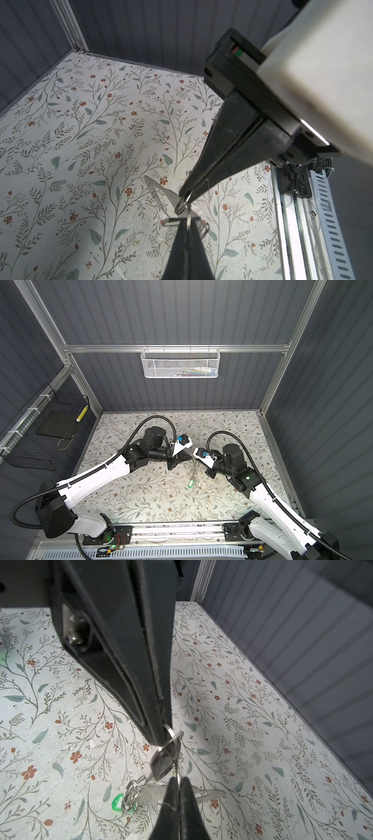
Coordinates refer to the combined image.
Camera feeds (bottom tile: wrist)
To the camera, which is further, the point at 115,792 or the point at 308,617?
the point at 308,617

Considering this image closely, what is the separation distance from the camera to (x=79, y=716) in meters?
0.312

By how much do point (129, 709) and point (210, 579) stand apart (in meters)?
0.855

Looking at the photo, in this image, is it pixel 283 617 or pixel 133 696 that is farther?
pixel 283 617

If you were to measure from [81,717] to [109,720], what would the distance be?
0.053m

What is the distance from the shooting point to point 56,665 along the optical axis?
35.9 cm

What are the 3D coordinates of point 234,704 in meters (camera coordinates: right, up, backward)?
(0.137, -0.012, -0.459)

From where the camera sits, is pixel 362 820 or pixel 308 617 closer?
pixel 362 820

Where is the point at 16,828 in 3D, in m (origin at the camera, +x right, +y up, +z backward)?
(-0.231, -0.164, -0.208)

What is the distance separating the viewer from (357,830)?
0.357 metres

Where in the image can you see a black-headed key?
(162, 763)

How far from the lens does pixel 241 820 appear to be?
0.299 meters

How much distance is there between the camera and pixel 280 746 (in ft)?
1.391

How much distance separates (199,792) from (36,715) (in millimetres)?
337

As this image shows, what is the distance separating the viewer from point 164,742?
0.270 feet

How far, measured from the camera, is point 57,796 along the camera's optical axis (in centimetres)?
23.8

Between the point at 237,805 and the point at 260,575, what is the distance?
0.660 meters

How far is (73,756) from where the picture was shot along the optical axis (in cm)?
27.2
